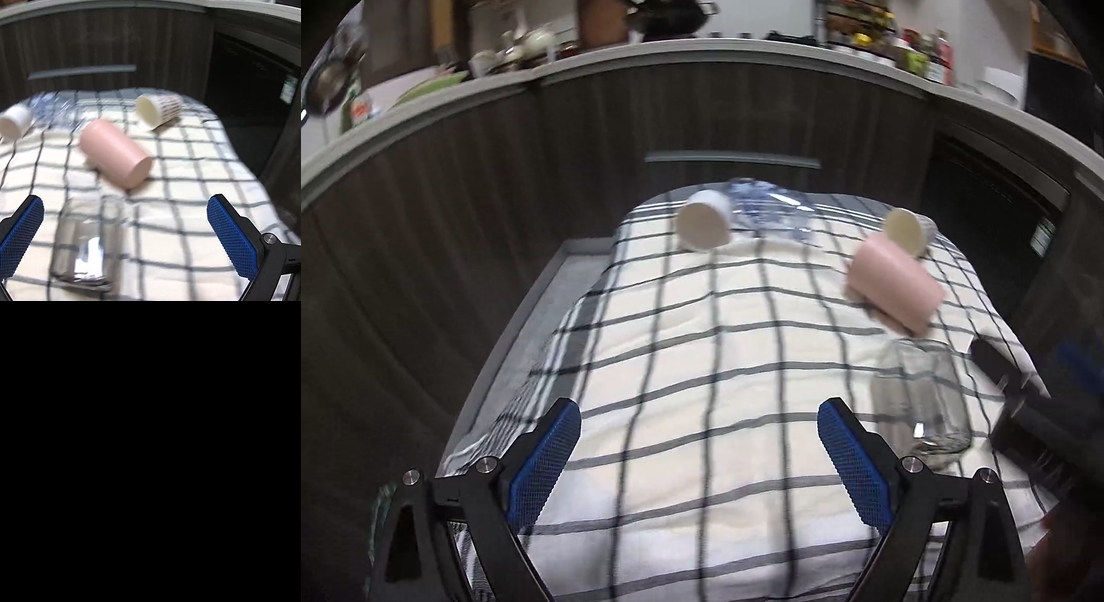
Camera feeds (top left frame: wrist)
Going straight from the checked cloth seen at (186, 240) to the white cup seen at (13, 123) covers 36.7 centimeters.
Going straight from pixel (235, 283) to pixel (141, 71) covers 99.7 centimeters.
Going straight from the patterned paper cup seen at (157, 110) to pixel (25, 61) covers 88.1 centimeters.
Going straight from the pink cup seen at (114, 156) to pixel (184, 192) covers 11.9 centimeters.
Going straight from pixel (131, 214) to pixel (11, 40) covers 104.4 centimeters.
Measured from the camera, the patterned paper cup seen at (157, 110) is 37.6 centimeters away.
